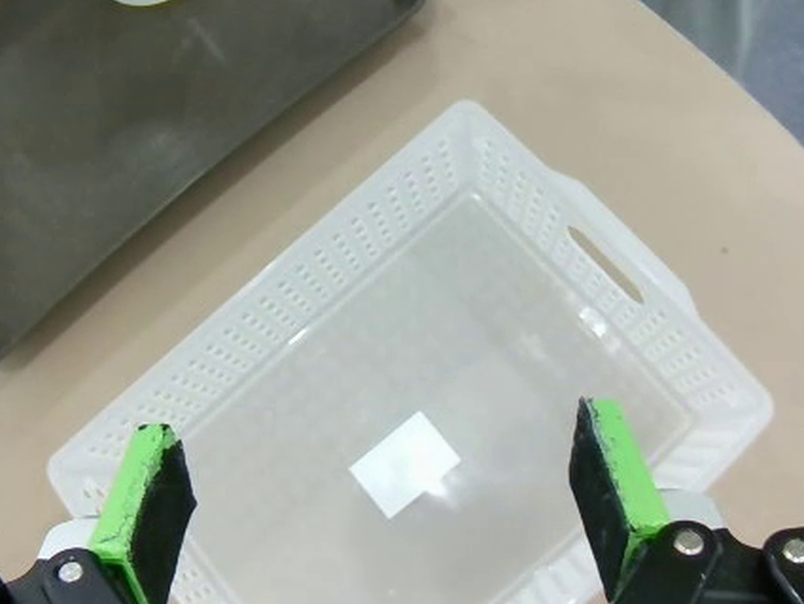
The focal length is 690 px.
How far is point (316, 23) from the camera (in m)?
0.448
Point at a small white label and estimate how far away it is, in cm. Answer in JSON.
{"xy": [405, 466], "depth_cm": 36.3}
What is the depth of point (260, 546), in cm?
36.3
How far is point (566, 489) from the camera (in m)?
0.346
